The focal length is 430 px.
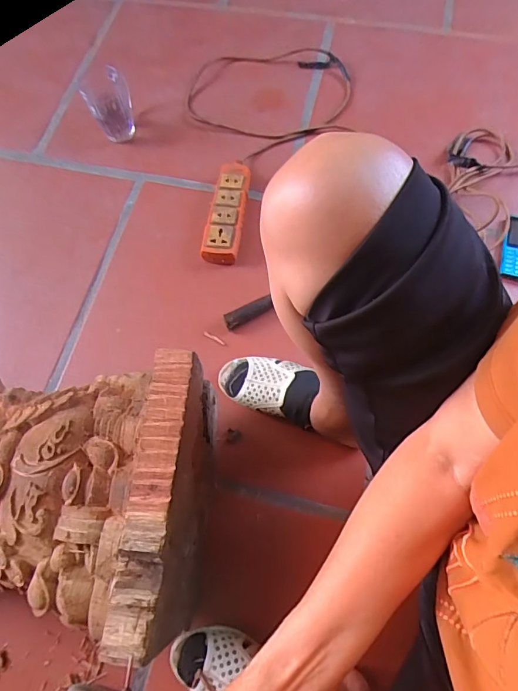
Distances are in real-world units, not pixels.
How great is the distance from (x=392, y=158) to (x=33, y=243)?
705 mm

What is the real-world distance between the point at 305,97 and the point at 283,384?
0.676 metres

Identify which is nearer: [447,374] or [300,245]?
[300,245]

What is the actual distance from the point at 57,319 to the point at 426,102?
0.886 m

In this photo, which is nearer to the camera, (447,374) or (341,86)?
(447,374)

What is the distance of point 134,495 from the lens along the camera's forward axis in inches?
16.53

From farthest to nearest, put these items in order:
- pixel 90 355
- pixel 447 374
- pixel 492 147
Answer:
pixel 492 147, pixel 90 355, pixel 447 374

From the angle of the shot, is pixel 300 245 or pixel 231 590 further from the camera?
pixel 231 590

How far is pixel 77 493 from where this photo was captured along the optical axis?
0.433 m

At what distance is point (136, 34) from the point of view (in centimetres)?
105.9

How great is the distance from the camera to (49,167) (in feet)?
2.878

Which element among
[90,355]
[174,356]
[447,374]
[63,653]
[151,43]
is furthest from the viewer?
[151,43]

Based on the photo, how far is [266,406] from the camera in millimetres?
628

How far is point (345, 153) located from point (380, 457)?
263mm

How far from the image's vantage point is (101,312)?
744 millimetres

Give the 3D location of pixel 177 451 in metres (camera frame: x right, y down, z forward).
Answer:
(-0.082, 0.106, 0.433)

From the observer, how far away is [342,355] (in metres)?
0.307

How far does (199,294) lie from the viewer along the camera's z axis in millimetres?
752

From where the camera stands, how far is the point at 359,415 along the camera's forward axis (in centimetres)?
37.9

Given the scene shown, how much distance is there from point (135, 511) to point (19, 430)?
175 mm

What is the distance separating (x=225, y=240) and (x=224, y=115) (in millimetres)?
314

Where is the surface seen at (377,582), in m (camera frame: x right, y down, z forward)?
(0.084, 0.169, 0.308)

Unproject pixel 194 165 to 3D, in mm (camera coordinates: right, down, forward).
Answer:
(-141, -391, 939)
